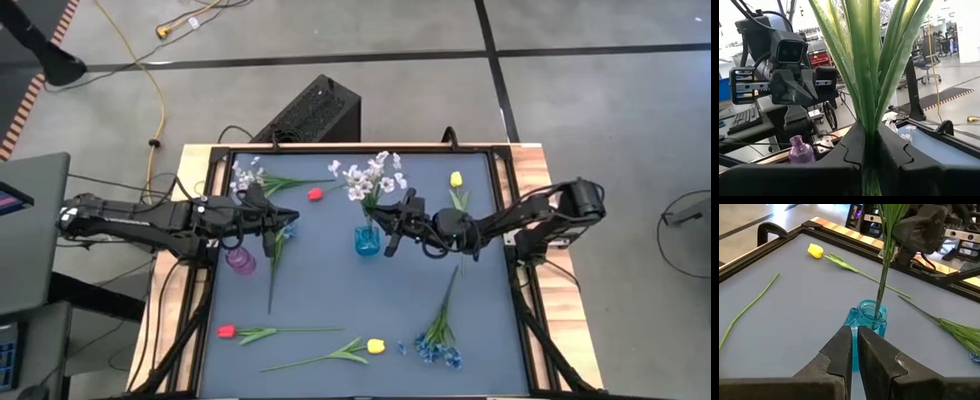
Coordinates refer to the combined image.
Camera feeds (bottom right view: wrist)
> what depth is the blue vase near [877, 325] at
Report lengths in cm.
About 30.5cm from the camera.
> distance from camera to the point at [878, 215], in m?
It's roughly 0.323m from the lens.
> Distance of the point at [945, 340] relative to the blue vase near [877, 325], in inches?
That's roughly 10.7in.
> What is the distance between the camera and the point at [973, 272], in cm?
Approximately 63.8cm.
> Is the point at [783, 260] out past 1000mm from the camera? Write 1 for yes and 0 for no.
0
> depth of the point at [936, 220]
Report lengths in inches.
Somewhere near 9.7in.
